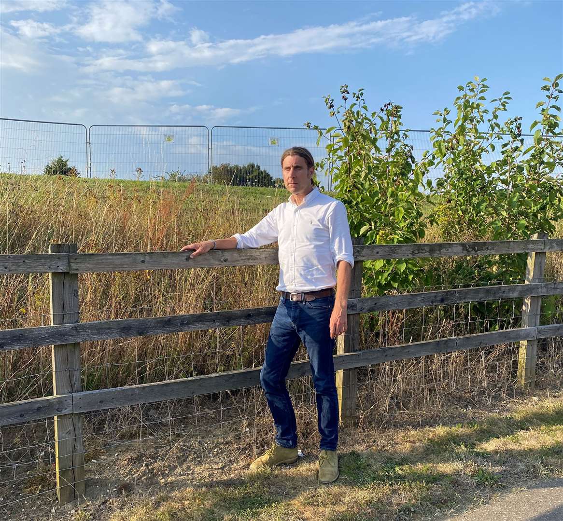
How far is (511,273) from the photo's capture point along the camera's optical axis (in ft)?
17.5

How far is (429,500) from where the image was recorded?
2.94 m

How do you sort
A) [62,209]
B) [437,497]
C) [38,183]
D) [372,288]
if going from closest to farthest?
1. [437,497]
2. [372,288]
3. [62,209]
4. [38,183]

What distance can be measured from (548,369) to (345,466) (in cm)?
314

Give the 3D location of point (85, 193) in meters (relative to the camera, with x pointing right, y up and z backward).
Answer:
(-2.80, 0.96, -6.54)

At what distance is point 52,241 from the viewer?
5297 millimetres

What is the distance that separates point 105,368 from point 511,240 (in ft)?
13.2

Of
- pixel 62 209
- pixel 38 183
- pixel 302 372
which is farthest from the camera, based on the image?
pixel 38 183

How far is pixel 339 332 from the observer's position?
2893 millimetres

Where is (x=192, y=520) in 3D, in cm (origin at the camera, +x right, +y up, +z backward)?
(-54, -157, -276)

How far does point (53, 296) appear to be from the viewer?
2760 millimetres

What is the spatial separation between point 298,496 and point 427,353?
186 cm

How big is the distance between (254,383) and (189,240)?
2.56 meters

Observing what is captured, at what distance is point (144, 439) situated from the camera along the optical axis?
138 inches

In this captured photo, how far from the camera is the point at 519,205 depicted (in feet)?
17.2

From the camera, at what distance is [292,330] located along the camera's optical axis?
10.3 ft

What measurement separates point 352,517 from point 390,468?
67 cm

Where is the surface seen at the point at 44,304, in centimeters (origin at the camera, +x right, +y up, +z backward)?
(-213, -40, -411)

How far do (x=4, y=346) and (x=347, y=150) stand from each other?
10.6 ft

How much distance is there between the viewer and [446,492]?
303cm

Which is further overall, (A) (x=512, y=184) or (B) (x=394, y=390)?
(A) (x=512, y=184)

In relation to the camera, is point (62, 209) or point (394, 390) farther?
point (62, 209)
